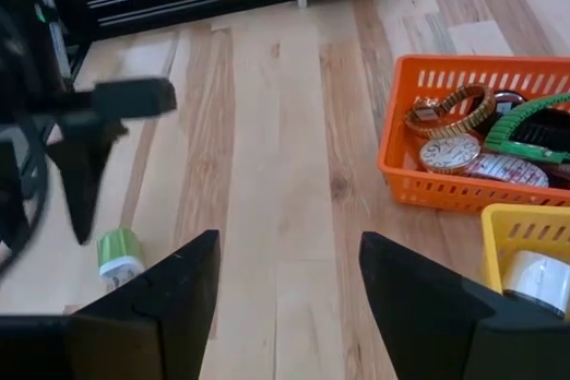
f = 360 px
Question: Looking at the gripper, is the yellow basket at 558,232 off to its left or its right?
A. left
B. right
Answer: B

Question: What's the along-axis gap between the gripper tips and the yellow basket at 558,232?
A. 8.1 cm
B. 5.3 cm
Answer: A

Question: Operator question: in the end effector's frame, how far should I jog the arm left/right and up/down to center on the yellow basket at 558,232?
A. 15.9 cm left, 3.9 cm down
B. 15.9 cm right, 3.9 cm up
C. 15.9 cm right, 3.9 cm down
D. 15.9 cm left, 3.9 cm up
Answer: C

